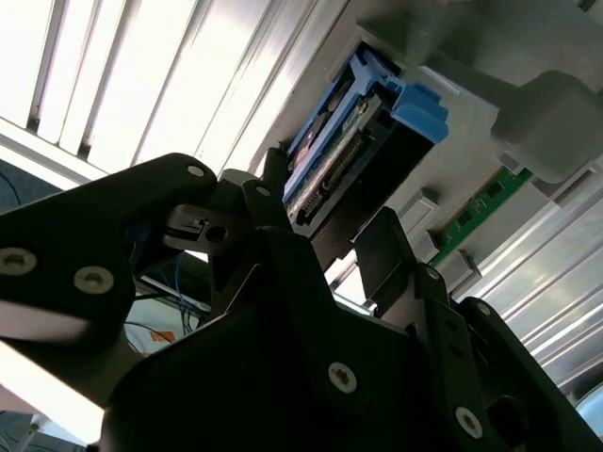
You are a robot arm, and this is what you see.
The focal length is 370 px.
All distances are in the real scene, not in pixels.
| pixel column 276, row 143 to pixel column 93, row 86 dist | 0.138 metres |
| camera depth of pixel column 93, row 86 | 0.267 metres |
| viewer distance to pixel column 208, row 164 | 0.294 metres |
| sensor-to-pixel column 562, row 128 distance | 0.123 metres |
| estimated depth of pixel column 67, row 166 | 0.300 metres |
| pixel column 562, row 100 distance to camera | 0.119 metres |
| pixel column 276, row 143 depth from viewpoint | 0.276 metres |
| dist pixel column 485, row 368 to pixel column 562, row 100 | 0.088 metres |
